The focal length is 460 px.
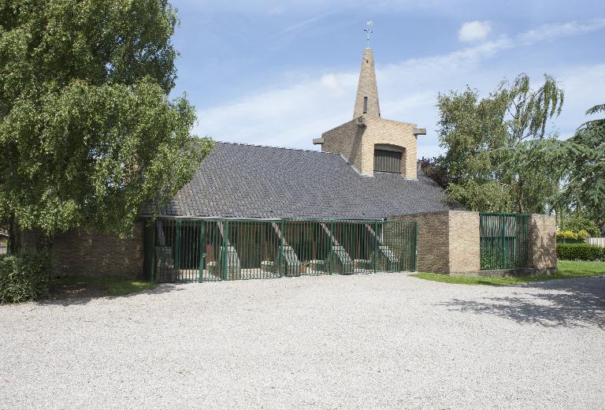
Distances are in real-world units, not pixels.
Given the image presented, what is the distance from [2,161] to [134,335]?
6839mm

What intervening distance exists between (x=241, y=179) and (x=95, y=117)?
11654 mm

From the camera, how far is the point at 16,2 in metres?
11.5

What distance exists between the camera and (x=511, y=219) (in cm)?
2097

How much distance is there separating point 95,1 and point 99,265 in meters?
9.36

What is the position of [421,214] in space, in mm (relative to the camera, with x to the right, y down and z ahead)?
(5299, 402, 20422)

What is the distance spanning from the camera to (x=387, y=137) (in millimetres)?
29234

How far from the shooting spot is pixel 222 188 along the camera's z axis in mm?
21188

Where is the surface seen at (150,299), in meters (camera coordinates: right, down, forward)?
(-4.11, 2.55, 12.47)

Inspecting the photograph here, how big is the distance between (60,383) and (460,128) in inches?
1090

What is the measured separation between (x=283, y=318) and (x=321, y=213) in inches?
467

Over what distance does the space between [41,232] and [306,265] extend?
32.7ft

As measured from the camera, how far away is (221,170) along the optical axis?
22766 millimetres

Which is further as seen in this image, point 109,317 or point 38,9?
point 38,9

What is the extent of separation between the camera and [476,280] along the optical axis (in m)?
18.0

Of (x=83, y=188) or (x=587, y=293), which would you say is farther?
(x=587, y=293)

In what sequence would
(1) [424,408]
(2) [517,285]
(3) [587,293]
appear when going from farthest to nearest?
(2) [517,285]
(3) [587,293]
(1) [424,408]

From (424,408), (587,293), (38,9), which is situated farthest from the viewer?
(587,293)

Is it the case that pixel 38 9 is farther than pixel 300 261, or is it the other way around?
pixel 300 261

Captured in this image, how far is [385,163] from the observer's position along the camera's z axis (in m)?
29.6

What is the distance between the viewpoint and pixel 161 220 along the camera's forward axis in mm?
16906

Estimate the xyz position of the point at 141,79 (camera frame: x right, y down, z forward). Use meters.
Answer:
(-4.80, -3.75, 13.72)

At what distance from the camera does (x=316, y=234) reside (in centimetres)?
2017
